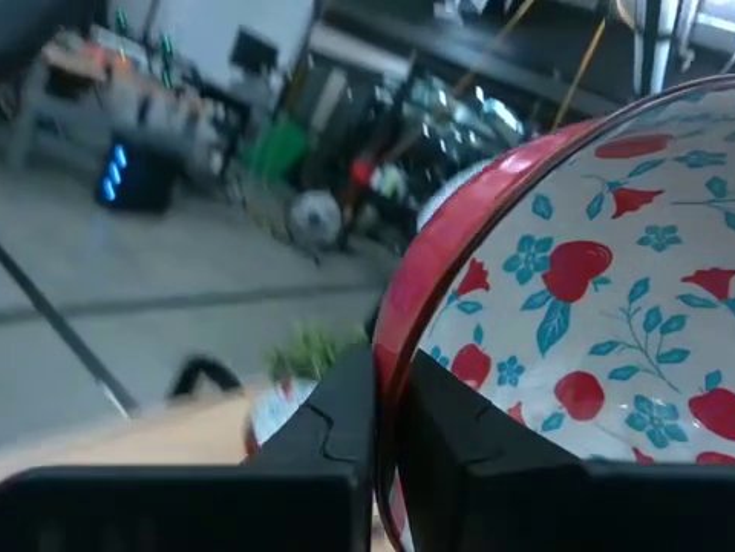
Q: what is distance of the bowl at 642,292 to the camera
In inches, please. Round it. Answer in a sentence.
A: The bowl at 642,292 is at a depth of 6 inches.
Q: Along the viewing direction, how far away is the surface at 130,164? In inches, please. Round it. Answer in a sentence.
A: The surface at 130,164 appears at a camera distance of 121 inches.
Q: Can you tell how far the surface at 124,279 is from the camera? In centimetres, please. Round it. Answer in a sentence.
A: From where the picture was taken, the surface at 124,279 is about 248 centimetres away.
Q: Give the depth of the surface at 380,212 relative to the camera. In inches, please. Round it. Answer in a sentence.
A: The z-distance from the camera to the surface at 380,212 is 173 inches.
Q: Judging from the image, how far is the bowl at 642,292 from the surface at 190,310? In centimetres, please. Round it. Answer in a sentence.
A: The segment joining the bowl at 642,292 and the surface at 190,310 has a length of 258 centimetres.
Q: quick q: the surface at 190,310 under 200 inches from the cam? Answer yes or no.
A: Yes
